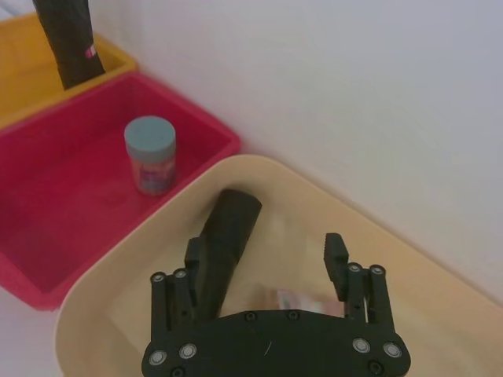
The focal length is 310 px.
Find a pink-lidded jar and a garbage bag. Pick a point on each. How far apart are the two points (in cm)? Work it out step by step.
Pink-lidded jar: pixel (295, 301), depth ≈ 29.8 cm
Garbage bag: pixel (66, 35), depth ≈ 31.9 cm
Offset across the image ≈ 35.7 cm
Depth offset = 31.9 - 29.8 = 2.1 cm
Distance = sqrt(offset across the image^2 + depth offset^2) = sqrt(35.7^2 + 2.1^2) = 35.8 cm
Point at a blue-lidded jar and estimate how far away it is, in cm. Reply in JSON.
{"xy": [153, 153], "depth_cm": 29.5}
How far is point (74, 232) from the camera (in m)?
0.314
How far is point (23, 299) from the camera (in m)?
0.214
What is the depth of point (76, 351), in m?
0.216
